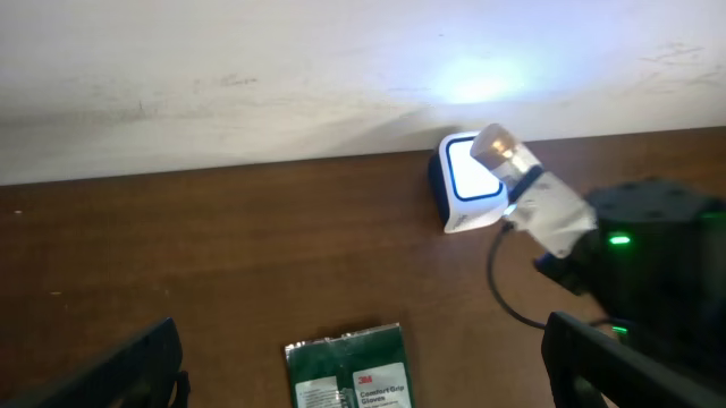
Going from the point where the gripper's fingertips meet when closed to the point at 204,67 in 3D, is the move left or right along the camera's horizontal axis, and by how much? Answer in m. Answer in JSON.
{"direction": "left", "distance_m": 0.158}

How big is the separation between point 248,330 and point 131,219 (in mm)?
221

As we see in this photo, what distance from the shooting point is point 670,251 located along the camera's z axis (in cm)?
22.7

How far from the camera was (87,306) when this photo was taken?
0.442 meters

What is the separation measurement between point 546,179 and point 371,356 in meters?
0.281

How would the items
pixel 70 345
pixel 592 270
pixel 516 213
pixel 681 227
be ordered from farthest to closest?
pixel 70 345 → pixel 516 213 → pixel 592 270 → pixel 681 227

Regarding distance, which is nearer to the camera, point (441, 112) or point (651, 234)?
point (651, 234)

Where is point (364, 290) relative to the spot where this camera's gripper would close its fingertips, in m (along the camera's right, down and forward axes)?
(0.000, 0.080, 0.396)

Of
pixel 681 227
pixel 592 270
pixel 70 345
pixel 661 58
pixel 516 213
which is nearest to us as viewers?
pixel 681 227

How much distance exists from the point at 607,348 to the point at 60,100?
48.4cm

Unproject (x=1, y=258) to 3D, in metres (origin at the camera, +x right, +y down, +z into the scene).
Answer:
(-0.450, 0.066, 0.451)

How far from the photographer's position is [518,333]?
0.494m

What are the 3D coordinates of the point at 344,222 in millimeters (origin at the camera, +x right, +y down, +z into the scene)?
(-30, 24, 527)

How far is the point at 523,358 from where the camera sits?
481 millimetres

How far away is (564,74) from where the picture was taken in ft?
1.531

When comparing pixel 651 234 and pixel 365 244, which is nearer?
pixel 651 234

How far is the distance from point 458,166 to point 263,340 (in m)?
0.336

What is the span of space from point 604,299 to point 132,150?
0.538 metres

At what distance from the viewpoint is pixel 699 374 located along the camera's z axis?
229 millimetres

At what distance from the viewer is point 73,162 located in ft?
1.537

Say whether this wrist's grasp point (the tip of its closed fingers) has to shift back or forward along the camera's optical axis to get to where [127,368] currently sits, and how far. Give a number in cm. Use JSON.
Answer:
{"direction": "back", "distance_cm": 2.1}

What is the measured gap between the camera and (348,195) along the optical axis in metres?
0.544

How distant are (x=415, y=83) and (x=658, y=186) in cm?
26.9

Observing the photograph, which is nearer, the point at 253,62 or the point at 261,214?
the point at 253,62

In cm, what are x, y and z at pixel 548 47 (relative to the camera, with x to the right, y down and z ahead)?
(20.8, -18.1, 41.6)

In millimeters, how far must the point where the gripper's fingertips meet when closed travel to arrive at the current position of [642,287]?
242

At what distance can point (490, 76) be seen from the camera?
450 millimetres
